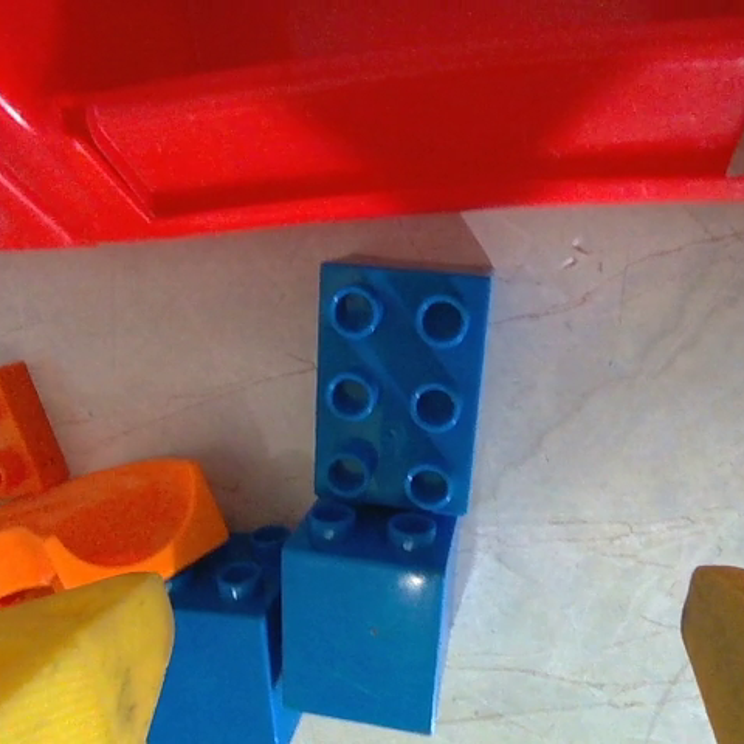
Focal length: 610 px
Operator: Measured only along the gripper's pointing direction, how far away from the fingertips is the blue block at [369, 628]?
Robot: 1.6 centimetres.
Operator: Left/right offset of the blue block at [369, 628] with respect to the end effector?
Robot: 1.0 centimetres to the left.
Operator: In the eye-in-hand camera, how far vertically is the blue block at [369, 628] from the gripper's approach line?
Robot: 2.3 centimetres down.
